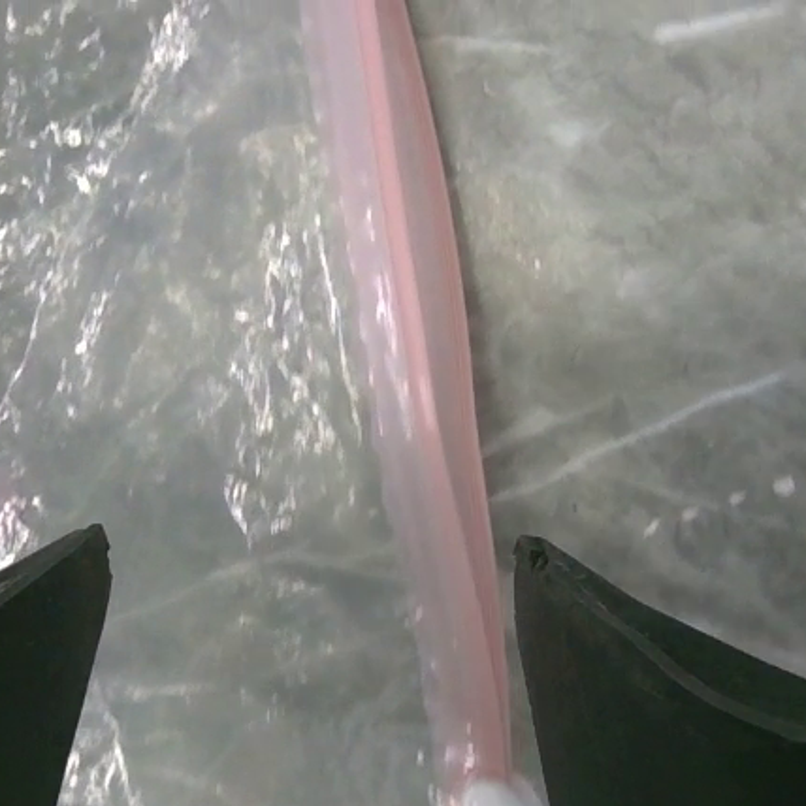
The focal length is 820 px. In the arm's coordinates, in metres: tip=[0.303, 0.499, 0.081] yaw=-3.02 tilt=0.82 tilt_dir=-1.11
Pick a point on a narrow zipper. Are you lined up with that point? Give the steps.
Narrow zipper: pixel (409, 377)
Where the gripper would land if lowered straight down: (397, 496)
Offset right in the picture ≈ 0.003 m
Offset up in the picture ≈ 0.030 m
Picture right, in the arm's axes = (cos(yaw), sin(yaw)) = (cos(-3.02), sin(-3.02)) = (-0.993, -0.121)
Picture up, in the arm's axes = (-sin(yaw), cos(yaw)) = (0.121, -0.993)
Move = offset right × picture right + offset up × picture up = 0.003 × (-0.993, -0.121) + 0.030 × (0.121, -0.993) = (0.001, -0.030) m
Goal = tip + move = (0.303, 0.499) + (0.001, -0.030) = (0.304, 0.469) m
Length of the move = √(0.001² + (-0.030)²) = 0.030 m
Lined up (within 0.02 m)? 0.030 ≥ 0.02, so no
